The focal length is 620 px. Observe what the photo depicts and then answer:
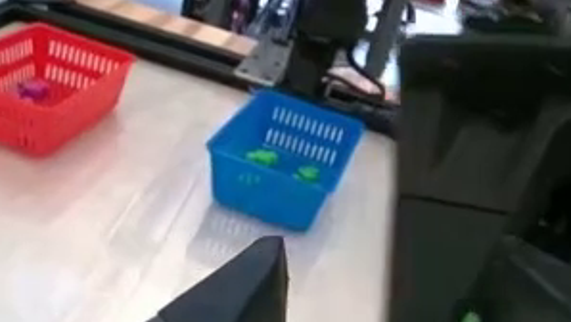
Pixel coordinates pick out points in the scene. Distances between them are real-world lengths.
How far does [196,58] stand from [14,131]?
0.975 feet

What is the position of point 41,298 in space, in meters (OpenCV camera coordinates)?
(-0.162, 0.091, 0.425)

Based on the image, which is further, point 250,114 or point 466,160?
point 250,114

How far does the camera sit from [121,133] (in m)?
0.628

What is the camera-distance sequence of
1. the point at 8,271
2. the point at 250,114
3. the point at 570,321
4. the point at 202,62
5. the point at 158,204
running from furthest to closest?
the point at 202,62 → the point at 250,114 → the point at 158,204 → the point at 8,271 → the point at 570,321

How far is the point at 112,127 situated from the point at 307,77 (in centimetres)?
23.8

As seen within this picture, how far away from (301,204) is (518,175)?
38.6 centimetres

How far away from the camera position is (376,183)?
0.660 m

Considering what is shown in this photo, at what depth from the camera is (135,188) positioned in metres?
0.554

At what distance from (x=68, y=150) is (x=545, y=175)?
0.505 meters

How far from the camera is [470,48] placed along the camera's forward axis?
0.155 m

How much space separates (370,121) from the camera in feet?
2.504

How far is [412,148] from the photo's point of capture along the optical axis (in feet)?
0.514

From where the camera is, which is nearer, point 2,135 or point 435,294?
point 435,294

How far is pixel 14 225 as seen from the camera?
479mm

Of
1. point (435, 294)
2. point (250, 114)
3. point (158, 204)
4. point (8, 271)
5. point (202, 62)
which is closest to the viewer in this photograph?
point (435, 294)

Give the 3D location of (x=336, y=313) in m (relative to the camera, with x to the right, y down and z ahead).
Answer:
(0.040, 0.117, 0.476)

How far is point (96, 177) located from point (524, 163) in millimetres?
465

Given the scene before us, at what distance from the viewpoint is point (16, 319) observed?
1.335ft

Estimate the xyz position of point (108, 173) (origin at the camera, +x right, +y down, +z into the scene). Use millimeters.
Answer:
(-156, 11, 562)

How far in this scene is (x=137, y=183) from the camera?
560 millimetres

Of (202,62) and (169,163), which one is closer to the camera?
(169,163)

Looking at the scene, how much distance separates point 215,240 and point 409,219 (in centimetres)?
38.4
